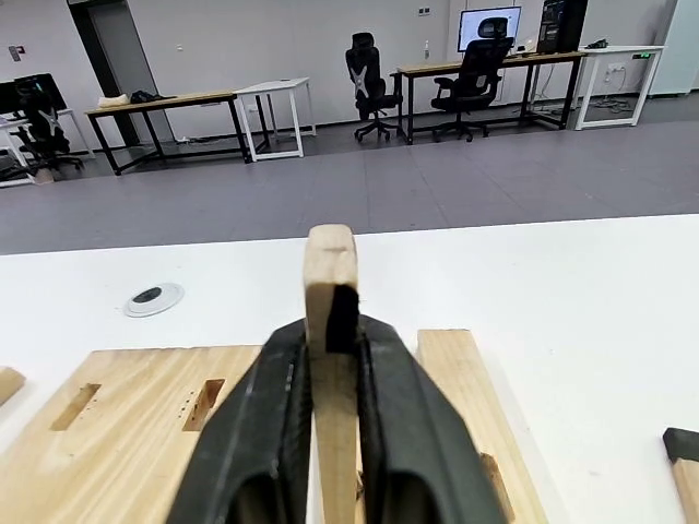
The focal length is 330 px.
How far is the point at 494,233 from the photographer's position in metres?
0.363

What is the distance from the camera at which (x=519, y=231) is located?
0.359m

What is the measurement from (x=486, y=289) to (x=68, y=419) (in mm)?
309

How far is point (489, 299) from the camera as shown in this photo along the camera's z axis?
0.905 ft

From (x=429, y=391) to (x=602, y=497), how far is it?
15.8cm

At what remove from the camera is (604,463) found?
166 millimetres

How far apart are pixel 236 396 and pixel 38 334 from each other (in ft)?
1.215

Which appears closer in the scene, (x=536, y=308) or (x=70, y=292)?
(x=536, y=308)

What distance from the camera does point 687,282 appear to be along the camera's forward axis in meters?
0.263

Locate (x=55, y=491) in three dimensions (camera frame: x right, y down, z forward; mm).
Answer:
(-138, 96, 156)

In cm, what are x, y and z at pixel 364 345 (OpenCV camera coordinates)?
(0.5, 1.3, 7.7)

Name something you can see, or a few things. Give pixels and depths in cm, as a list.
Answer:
- wooden bar (329, 263): 7.5 cm

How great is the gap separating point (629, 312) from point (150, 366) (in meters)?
0.340

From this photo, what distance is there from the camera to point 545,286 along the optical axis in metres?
0.282

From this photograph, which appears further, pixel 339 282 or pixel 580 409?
pixel 580 409

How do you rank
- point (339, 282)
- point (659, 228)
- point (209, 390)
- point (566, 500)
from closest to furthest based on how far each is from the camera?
point (339, 282) → point (566, 500) → point (209, 390) → point (659, 228)

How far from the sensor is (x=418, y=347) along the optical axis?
0.727 feet

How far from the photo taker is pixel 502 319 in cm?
25.6
